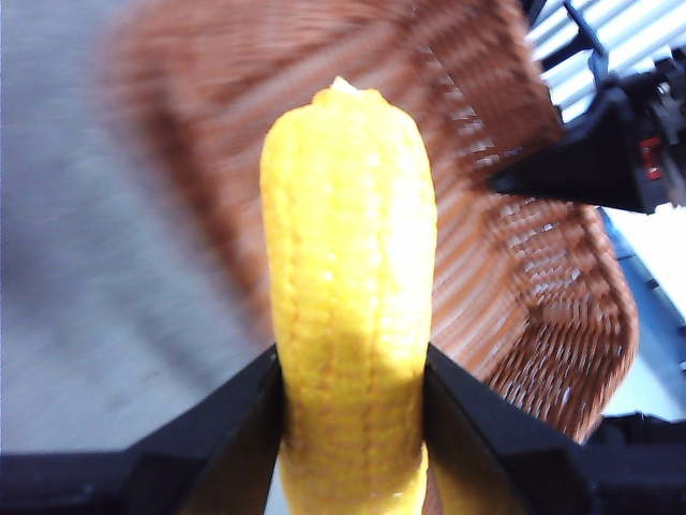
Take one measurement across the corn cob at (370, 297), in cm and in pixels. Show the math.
Actual size ≈ 3.6 cm
Edge pixels: (272, 305), (431, 293)
Apparent size = √((431 - 272)² + (305 - 293)²) = 159 px
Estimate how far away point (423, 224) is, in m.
0.103
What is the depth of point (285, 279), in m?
0.103
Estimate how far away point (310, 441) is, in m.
0.112
